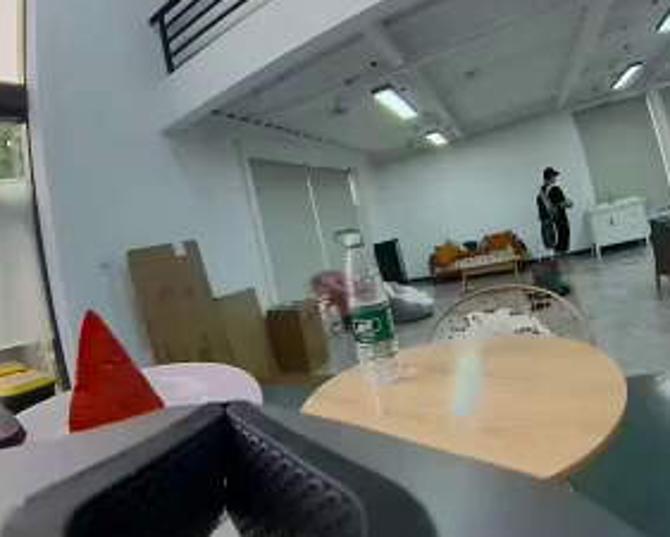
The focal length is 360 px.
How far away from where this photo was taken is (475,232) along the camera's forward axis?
6.125m

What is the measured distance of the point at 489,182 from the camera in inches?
229.89

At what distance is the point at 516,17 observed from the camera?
2.641 m

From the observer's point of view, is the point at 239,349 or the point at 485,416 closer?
the point at 485,416

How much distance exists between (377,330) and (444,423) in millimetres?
243

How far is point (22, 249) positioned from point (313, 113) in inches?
133.93

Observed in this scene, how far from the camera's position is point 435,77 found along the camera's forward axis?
12.115 ft

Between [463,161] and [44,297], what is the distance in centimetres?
606.9

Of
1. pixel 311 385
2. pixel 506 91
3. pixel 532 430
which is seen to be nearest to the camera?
pixel 532 430

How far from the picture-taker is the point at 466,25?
105.80 inches

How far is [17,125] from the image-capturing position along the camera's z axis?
1902 mm

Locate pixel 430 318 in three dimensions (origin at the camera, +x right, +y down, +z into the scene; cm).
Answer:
(122.4, 63.9, 476.8)

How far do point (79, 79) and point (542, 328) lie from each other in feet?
10.677

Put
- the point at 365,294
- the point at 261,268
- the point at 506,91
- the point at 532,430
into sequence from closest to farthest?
the point at 532,430
the point at 365,294
the point at 261,268
the point at 506,91

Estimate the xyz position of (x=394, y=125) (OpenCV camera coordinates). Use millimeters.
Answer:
(928, -2038, 5126)

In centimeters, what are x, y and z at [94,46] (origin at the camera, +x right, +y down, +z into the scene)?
(-192.5, -188.3, 222.0)

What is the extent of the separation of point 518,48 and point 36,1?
176.72 inches

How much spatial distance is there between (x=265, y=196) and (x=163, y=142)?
1669 millimetres

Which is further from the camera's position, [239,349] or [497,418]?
[239,349]

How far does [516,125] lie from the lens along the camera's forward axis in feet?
17.802

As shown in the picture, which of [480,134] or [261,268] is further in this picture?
[480,134]

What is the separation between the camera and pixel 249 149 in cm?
392.8

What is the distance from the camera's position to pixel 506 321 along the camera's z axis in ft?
4.145
